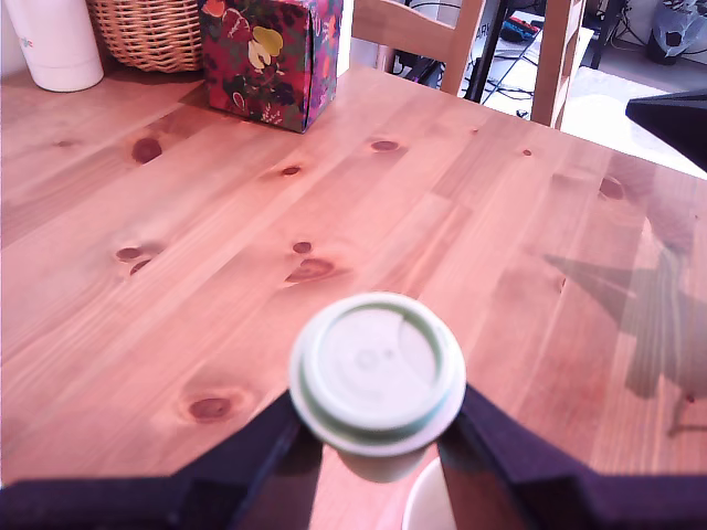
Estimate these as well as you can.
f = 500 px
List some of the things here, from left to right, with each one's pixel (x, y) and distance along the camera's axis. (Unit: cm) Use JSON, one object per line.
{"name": "white bottle", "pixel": [56, 38], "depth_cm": 48.9}
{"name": "woven wicker basket", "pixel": [164, 35], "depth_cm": 52.5}
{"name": "floral tissue box", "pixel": [274, 62], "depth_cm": 47.3}
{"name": "white bottle", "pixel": [377, 378], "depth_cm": 8.9}
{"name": "wooden chair", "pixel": [390, 23], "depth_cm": 78.2}

